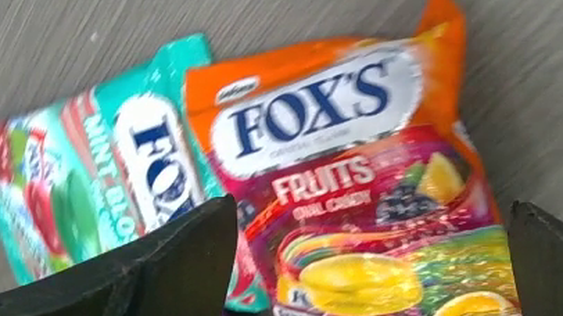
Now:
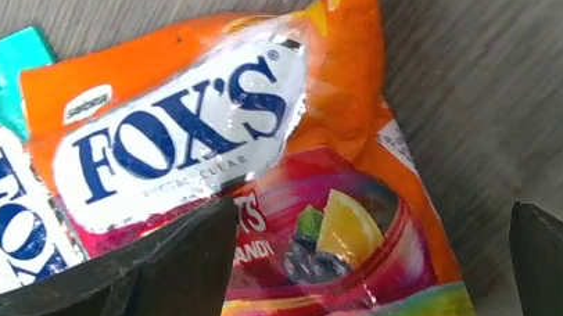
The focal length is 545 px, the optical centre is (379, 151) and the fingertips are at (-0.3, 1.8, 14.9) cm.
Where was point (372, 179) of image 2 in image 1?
[456, 150]
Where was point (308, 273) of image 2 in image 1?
[402, 212]
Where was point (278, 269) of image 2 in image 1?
[371, 212]
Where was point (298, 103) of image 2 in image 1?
[413, 93]
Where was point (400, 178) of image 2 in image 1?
[469, 154]
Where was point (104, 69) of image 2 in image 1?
[252, 67]
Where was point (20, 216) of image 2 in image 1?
[168, 168]
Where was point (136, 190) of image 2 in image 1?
[274, 149]
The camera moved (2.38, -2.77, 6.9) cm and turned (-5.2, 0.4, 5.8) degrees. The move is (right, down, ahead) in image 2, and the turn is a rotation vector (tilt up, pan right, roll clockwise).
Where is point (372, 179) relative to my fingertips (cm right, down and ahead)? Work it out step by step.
In image 1: (456, 150)
Lens distortion: small
Without the rotation = (456, 150) rotated by (5.2, -0.4, -5.8) degrees = (449, 93)
Disparity in y = 93 - 179 = -86 px
Pixels from centre = 93 - 151 = -58 px
Depth = (focal length * move down - pixels from centre * move ahead) / disparity = (545 * (-2.77) - (-58) * 6.9) / (-86) = (-1509.65 - (-400.2)) / (-86) = -1109.45 / (-86) = 12.9 cm
Right of the camera = (x - centre x) * depth / focal length = (372 - 379) * 12.9 / 545 = -0.2 cm
Down from the camera = (y - centre y) * depth / focal length = (179 - 151) * 12.9 / 545 = 0.7 cm
From the fingertips = (right, down, depth) - fingertips = (-0.2, 0.7, 12.9) - (-0.3, 1.8, 14.9) = (0.1, -1.1, -2.0) cm
Between the fingers? no
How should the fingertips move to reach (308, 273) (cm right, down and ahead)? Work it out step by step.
In image 1: (402, 212)
Lens distortion: small
Without the rotation = (402, 212) rotated by (5.2, -0.4, -5.8) degrees = (402, 160)
Disparity in y = 160 - 273 = -113 px
Pixels from centre = 160 - 151 = 9 px
Depth = (focal length * move down - pixels from centre * move ahead) / disparity = (545 * (-2.77) - 9 * 6.9) / (-113) = (-1509.65 - 62.1) / (-113) = -1571.75 / (-113) = 13.9 cm
Right of the camera = (x - centre x) * depth / focal length = (308 - 379) * 13.9 / 545 = -1.8 cm
Down from the camera = (y - centre y) * depth / focal length = (273 - 151) * 13.9 / 545 = 3.1 cm
From the fingertips = (right, down, depth) - fingertips = (-1.8, 3.1, 13.9) - (-0.3, 1.8, 14.9) = (-1.5, 1.3, -1.0) cm
Between the fingers? yes
